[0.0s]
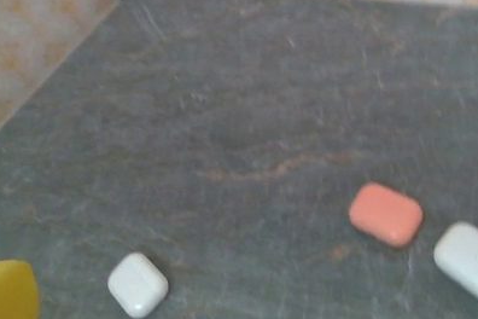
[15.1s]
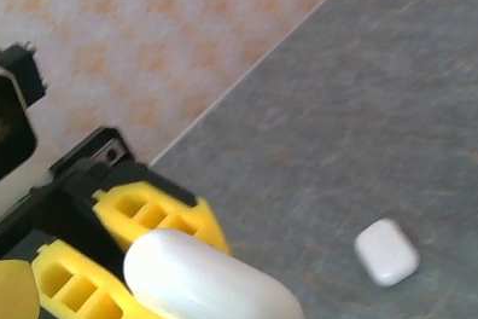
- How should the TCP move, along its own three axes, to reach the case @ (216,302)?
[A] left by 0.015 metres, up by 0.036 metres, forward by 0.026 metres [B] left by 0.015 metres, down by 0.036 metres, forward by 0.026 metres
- B
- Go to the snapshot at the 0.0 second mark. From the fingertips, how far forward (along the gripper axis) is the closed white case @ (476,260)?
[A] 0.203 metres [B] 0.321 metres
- A
